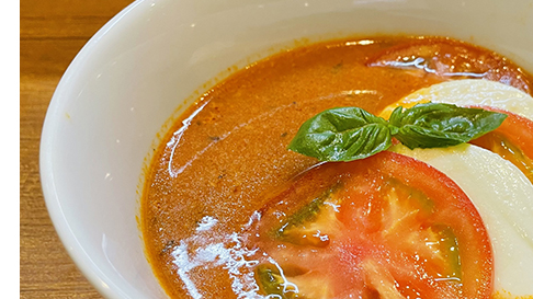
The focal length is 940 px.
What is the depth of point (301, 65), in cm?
29.5
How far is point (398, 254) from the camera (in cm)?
23.1
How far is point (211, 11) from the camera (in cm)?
27.5
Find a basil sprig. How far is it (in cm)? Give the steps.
Position in the image: (381, 131)
Endpoints: (288, 145), (503, 118)
Size in pixels = √((503 - 288)² + (145 - 118)²) = 217 px
Real size ≈ 5.7 cm
Distance = focal length × real size / size in pixels = 940 × 5.7 / 217 = 24.7 cm
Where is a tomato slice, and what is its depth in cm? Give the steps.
Position in the image: (380, 254)
Endpoints: (259, 213), (491, 291)
Size in pixels = √((491 - 259)² + (291 - 213)²) = 245 px
Real size ≈ 6.1 cm
Distance = focal length × real size / size in pixels = 940 × 6.1 / 245 = 23.4 cm
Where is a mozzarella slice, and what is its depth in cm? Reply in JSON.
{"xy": [491, 101], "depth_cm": 27.4}
